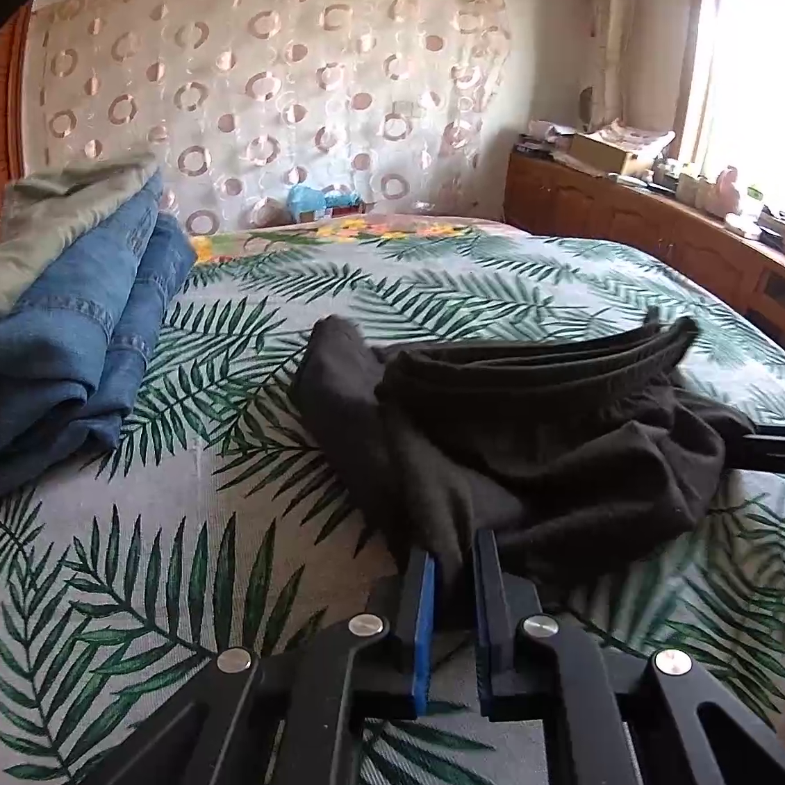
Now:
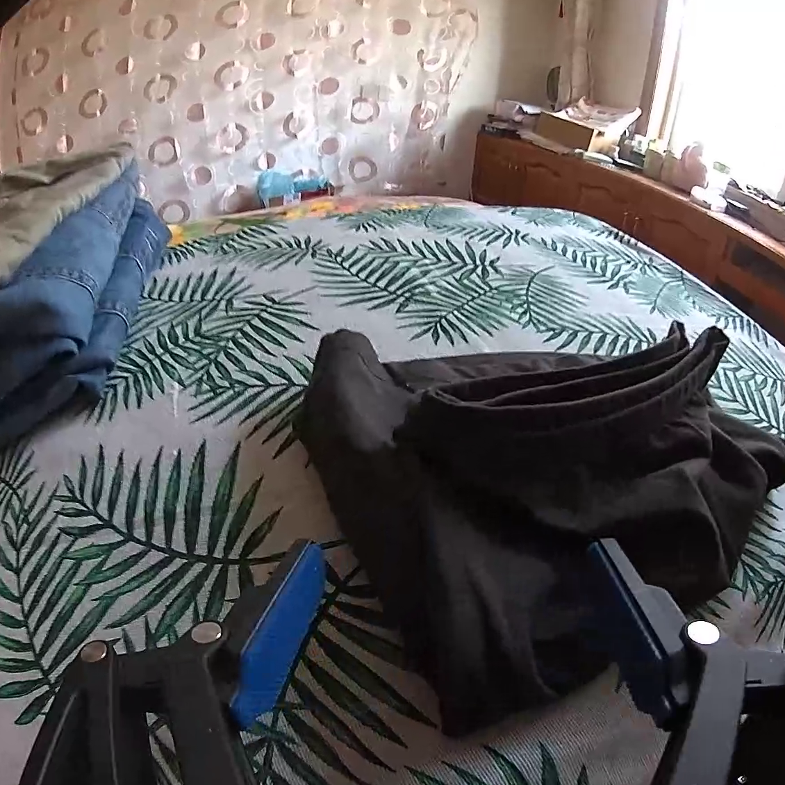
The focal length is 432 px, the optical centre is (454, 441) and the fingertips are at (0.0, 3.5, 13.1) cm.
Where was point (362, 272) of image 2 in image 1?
[407, 310]
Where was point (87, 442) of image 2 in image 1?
[100, 500]
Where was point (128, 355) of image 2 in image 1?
[146, 395]
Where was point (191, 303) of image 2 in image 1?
[217, 338]
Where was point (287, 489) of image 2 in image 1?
[332, 587]
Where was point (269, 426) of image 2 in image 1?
[308, 502]
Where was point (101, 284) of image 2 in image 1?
[115, 315]
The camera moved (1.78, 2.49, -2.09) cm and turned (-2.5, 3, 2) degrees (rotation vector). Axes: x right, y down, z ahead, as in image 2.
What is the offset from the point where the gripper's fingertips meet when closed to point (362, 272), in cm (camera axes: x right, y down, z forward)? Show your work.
In image 1: (407, 310)
Lens distortion: too large to triangulate
Depth by eye ≈ 28.9 cm
Right of the camera ≈ -6.6 cm
Down from the camera ≈ -12.1 cm
From the fingertips = (right, down, depth) - fingertips = (-6.6, -12.1, 28.9) - (0.0, 3.5, 13.1) = (-6.6, -15.6, 15.8) cm
Between the fingers? no
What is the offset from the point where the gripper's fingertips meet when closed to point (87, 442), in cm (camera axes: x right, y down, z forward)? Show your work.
In image 1: (100, 500)
Lens distortion: too large to triangulate
Depth by eye ≈ 15.3 cm
Right of the camera ≈ -17.8 cm
Down from the camera ≈ 0.1 cm
From the fingertips = (right, down, depth) - fingertips = (-17.8, 0.1, 15.3) - (0.0, 3.5, 13.1) = (-17.8, -3.4, 2.2) cm
Between the fingers? no
